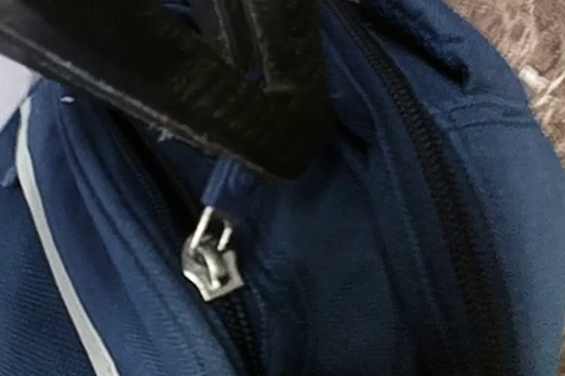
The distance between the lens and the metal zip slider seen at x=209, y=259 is 9.0 cm.
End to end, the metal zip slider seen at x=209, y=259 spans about 1.6 cm.
